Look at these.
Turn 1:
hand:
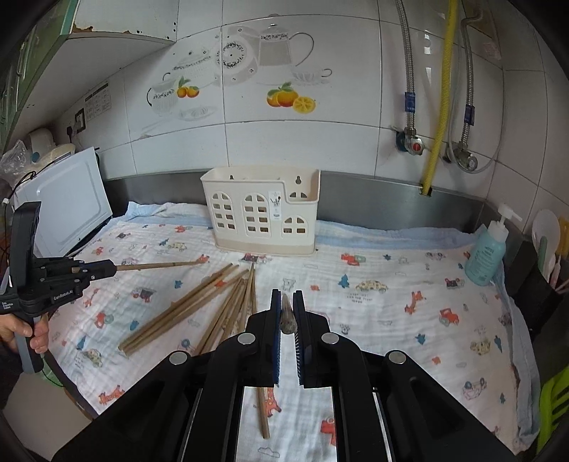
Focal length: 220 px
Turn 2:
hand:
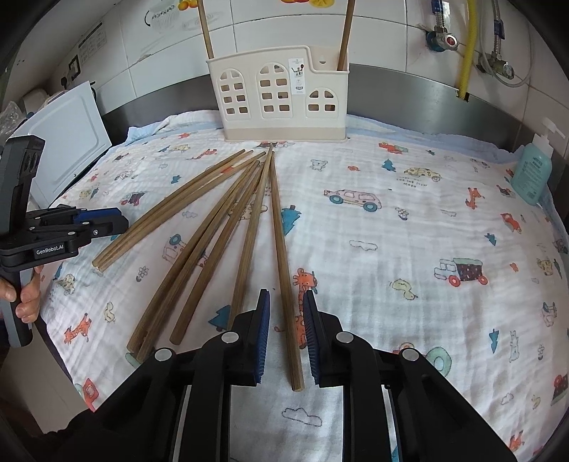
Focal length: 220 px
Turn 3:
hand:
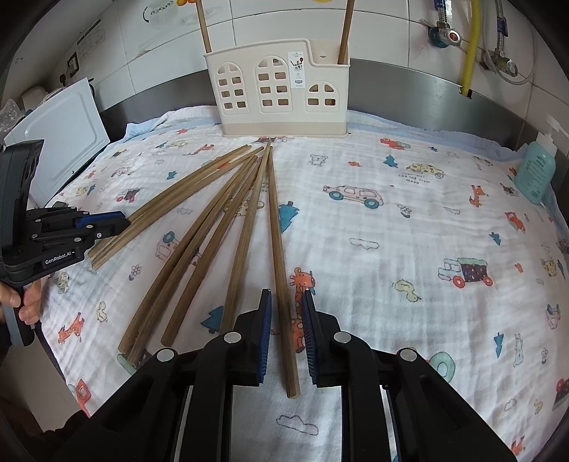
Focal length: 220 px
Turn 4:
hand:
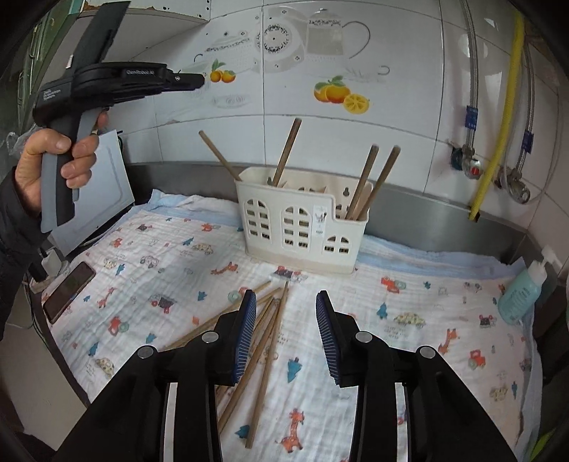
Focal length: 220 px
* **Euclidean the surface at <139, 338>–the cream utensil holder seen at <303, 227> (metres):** 0.290
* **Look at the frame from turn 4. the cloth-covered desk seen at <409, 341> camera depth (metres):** 0.242
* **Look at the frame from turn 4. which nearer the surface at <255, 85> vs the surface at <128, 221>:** surface at <255, 85>
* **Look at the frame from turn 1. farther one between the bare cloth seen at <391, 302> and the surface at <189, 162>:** surface at <189, 162>
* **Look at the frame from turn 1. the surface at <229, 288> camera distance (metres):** 0.328
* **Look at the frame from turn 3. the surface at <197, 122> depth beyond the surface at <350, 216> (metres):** 0.209
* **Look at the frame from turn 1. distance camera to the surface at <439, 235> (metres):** 0.418
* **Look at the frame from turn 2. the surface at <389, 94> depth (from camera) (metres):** 0.296
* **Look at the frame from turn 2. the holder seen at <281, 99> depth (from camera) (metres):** 0.249
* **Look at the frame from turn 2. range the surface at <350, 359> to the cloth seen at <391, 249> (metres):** 0.114
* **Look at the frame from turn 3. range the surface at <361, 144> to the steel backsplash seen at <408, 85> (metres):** 0.190
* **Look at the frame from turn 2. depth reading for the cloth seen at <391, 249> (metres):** 0.157
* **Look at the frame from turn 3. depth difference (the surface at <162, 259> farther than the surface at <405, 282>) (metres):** 0.030
